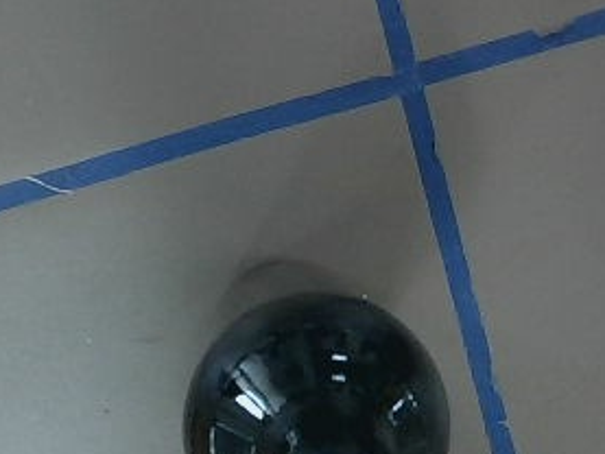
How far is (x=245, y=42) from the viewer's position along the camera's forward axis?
393 millimetres

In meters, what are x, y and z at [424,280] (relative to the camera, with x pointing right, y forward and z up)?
(0.049, 0.404, -0.021)

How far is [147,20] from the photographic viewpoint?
390 mm

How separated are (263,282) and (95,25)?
0.12 metres

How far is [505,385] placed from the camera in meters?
0.41

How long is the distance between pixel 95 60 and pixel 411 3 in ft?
0.41

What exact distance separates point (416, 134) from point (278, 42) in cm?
6.4

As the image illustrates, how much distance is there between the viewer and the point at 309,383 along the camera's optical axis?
0.851ft

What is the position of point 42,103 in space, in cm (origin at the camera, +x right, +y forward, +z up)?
(-10.0, 39.0, 4.7)

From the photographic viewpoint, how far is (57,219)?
394 mm

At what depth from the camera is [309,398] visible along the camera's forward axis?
0.837ft

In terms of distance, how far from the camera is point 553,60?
1.313 ft

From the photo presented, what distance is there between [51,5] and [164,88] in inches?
2.07

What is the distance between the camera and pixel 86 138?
0.39 meters

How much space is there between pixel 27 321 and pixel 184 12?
0.14 metres

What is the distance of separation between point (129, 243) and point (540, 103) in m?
0.17

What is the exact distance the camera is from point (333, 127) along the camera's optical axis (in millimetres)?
397

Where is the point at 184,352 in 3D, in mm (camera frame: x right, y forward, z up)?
(-47, 401, -50)
